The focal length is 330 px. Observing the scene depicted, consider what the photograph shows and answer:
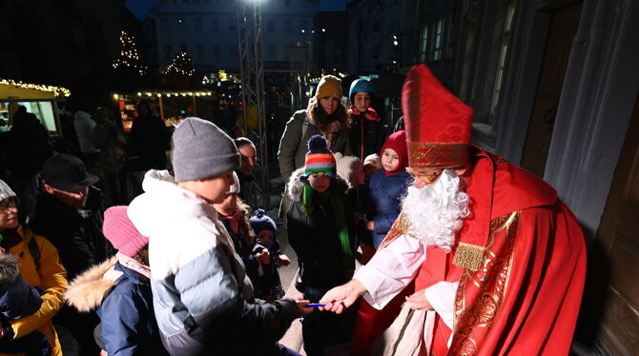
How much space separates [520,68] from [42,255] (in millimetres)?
5470

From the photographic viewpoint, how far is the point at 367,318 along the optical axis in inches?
89.7

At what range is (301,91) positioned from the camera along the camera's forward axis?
1193cm

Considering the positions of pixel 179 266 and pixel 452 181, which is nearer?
pixel 179 266

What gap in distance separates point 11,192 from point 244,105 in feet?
13.8

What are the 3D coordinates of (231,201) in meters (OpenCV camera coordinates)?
(-0.61, 0.16, 2.27)

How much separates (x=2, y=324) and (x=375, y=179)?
2853 mm

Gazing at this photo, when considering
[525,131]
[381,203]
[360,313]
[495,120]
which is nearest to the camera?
[360,313]

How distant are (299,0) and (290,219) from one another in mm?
42810

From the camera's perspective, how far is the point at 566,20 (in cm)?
376

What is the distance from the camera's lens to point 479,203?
166 cm

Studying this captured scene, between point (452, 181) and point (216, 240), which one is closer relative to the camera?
point (216, 240)

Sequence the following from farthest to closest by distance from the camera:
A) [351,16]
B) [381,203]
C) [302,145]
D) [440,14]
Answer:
[351,16], [440,14], [302,145], [381,203]

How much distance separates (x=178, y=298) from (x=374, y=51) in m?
43.8

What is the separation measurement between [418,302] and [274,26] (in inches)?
1729

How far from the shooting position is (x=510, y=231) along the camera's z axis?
61.2 inches

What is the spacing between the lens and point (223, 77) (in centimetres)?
3456

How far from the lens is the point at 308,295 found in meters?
2.98

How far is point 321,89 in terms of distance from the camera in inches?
145

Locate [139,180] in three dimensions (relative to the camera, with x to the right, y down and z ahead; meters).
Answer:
(-3.42, 0.05, 6.29)

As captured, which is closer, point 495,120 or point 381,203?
point 381,203

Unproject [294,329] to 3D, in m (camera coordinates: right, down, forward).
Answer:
(-0.26, 1.55, 3.37)

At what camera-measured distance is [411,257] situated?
205 cm
